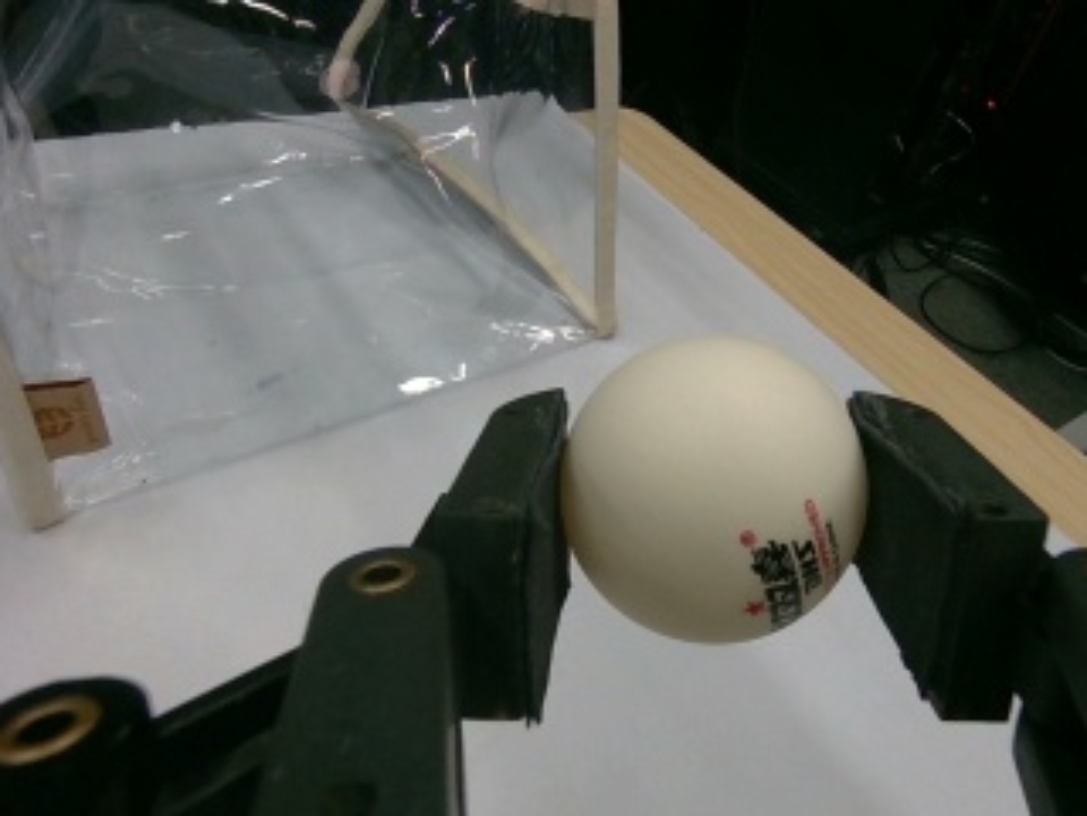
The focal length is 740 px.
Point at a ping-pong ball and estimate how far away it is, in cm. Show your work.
Position in the image: (715, 474)
Endpoints: (565, 489), (867, 489)
Span in pixels = 867 − 565 = 302 px
Physical span ≈ 3.6 cm
Depth = focal length × physical span / span in pixels = 740 × 3.6 / 302 = 8.8 cm
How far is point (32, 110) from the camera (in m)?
0.36
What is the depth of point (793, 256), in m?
0.51
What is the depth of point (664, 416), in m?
0.09
